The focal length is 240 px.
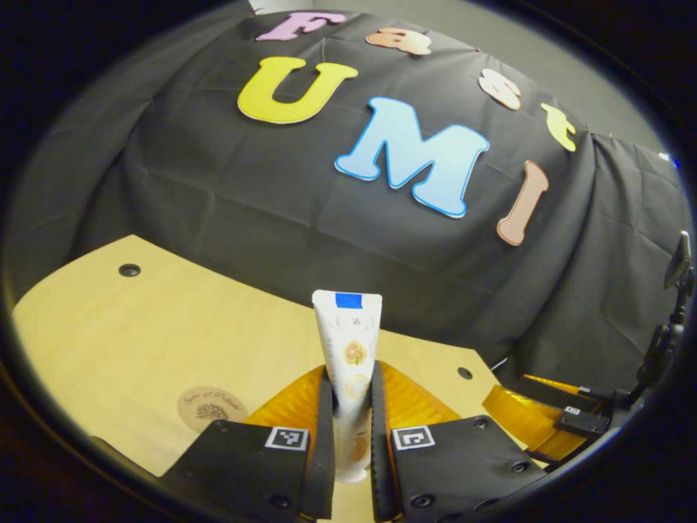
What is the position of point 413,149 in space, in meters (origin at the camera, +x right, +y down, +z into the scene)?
(0.196, -0.390, 0.614)

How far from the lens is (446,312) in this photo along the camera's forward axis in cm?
78.4

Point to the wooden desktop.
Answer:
(126, 341)

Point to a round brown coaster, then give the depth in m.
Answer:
(212, 408), 0.226 m

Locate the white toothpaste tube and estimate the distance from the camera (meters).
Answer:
[348, 349], 0.105 meters

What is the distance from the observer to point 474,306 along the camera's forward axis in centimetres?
78.6

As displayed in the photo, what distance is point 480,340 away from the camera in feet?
2.778

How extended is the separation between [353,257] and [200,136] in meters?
0.706

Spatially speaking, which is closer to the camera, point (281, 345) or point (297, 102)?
point (281, 345)

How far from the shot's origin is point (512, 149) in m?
0.606

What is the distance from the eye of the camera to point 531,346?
74.9 cm

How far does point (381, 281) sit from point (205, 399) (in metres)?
0.610

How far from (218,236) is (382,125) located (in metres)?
0.644

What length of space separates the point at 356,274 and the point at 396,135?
1.682ft

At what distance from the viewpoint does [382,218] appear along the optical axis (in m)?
0.675

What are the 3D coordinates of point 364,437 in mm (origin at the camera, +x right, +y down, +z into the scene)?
(9, 109, 92)

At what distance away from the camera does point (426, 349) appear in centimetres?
65.7

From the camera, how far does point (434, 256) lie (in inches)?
28.13

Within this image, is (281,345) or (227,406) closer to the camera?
(227,406)

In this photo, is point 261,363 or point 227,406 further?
point 261,363
